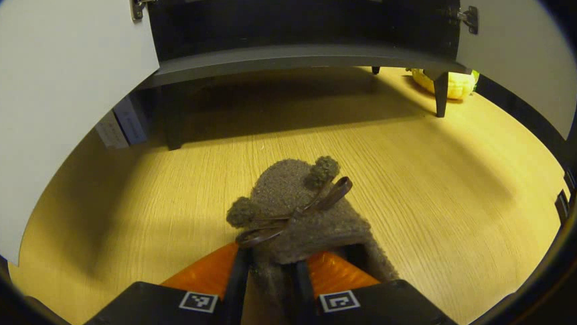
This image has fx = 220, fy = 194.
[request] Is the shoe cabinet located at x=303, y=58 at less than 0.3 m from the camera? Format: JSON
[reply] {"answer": true}
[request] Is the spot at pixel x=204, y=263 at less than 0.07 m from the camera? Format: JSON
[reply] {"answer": false}
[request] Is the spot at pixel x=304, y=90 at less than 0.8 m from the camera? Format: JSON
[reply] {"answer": true}
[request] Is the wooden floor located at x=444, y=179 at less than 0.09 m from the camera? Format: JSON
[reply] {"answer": false}
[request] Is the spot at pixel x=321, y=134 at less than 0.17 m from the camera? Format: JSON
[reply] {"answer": false}
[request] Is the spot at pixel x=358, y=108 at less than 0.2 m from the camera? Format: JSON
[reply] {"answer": false}
